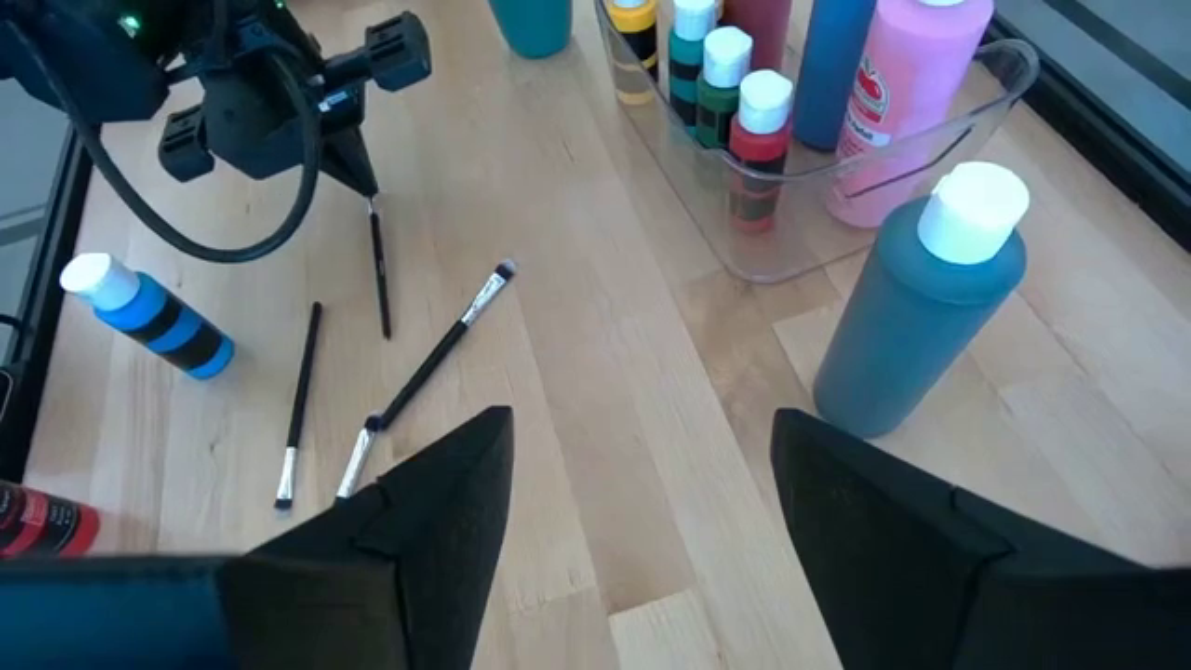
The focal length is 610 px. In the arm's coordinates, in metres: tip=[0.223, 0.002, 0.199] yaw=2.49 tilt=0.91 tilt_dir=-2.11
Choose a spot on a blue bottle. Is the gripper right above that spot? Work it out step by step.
Blue bottle: at (944, 267)
Where the gripper would land: (681, 600)
Error right in the picture ≈ 0.099 m
Error up in the picture ≈ 0.086 m
Picture right, in the arm's axes = (cos(yaw), sin(yaw)) = (cos(2.49), sin(2.49)) = (-0.795, 0.606)
Picture up, in the arm's axes = (-sin(yaw), cos(yaw)) = (-0.606, -0.795)
Move = error right · picture right + error up · picture up = 0.099 · (-0.795, 0.606) + 0.086 · (-0.606, -0.795) = (-0.131, -0.008) m
Goal = tip + move = (0.223, 0.002) + (-0.131, -0.008) = (0.092, -0.006) m
Length of the move = √((-0.131)² + (-0.008)²) = 0.131 m
Lined up (within 0.02 m)? 0.131 ≥ 0.02, so no
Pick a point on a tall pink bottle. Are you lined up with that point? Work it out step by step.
Tall pink bottle: at (923, 30)
Where the gripper would land: (681, 600)
Error right in the picture ≈ 0.128 m
Error up in the picture ≈ 0.216 m
Picture right, in the arm's axes = (cos(yaw), sin(yaw)) = (cos(2.49), sin(2.49)) = (-0.795, 0.606)
Picture up, in the arm's axes = (-sin(yaw), cos(yaw)) = (-0.606, -0.795)
Move = error right · picture right + error up · picture up = 0.128 · (-0.795, 0.606) + 0.216 · (-0.606, -0.795) = (-0.233, -0.094) m
Goal = tip + move = (0.223, 0.002) + (-0.233, -0.094) = (-0.010, -0.092) m
Length of the move = √((-0.233)² + (-0.094)²) = 0.251 m
Lined up (within 0.02 m)? 0.251 ≥ 0.02, so no
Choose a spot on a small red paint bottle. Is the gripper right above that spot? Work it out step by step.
Small red paint bottle: at (758, 140)
Where the gripper would land: (681, 600)
Error right in the picture ≈ 0.060 m
Error up in the picture ≈ 0.222 m
Picture right, in the arm's axes = (cos(yaw), sin(yaw)) = (cos(2.49), sin(2.49)) = (-0.795, 0.606)
Picture up, in the arm's axes = (-sin(yaw), cos(yaw)) = (-0.606, -0.795)
Move = error right · picture right + error up · picture up = 0.060 · (-0.795, 0.606) + 0.222 · (-0.606, -0.795) = (-0.182, -0.140) m
Goal = tip + move = (0.223, 0.002) + (-0.182, -0.140) = (0.041, -0.138) m
Length of the move = √((-0.182)² + (-0.140)²) = 0.230 m
Lined up (within 0.02 m)? 0.230 ≥ 0.02, so no
